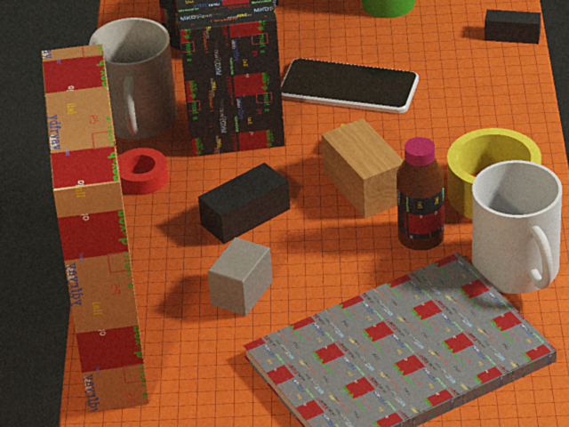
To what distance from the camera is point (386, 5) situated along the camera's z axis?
8.280 ft

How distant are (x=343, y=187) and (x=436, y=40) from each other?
291mm

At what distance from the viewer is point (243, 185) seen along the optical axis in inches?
89.02

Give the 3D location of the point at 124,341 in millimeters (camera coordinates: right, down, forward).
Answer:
(-148, 117, 2023)

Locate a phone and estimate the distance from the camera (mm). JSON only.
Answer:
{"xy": [349, 85], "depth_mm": 2430}

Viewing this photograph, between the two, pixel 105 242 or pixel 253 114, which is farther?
pixel 253 114

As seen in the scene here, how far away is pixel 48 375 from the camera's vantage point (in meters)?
3.246

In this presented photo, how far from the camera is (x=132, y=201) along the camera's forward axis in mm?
2310

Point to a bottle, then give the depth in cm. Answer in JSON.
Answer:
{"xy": [420, 197], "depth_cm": 218.1}

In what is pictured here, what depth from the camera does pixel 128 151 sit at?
2.344 meters

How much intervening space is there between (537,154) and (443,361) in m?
0.290

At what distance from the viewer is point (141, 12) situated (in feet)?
8.447

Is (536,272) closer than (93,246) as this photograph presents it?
No

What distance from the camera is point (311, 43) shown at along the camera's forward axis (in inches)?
98.79

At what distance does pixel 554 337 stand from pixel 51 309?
138.2 cm

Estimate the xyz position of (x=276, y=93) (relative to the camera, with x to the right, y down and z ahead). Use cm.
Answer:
(-0.9, -12.6, 232.0)

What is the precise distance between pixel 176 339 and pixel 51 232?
1378 mm

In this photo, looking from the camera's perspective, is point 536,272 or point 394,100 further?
point 394,100

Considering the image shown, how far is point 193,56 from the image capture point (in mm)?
2277
